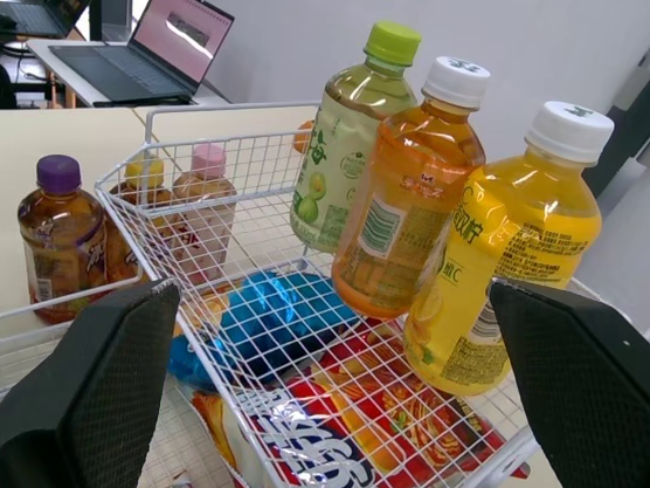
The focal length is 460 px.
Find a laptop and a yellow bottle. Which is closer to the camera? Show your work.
Laptop: pixel (179, 34), depth ≈ 111.6 cm
Yellow bottle: pixel (525, 224), depth ≈ 19.2 cm
Comparison: 19.2 < 111.6
Closer to the camera: yellow bottle
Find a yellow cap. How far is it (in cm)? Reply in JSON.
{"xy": [156, 177], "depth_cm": 32.0}
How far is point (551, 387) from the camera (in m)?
0.08
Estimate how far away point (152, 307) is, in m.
0.09
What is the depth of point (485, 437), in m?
0.27
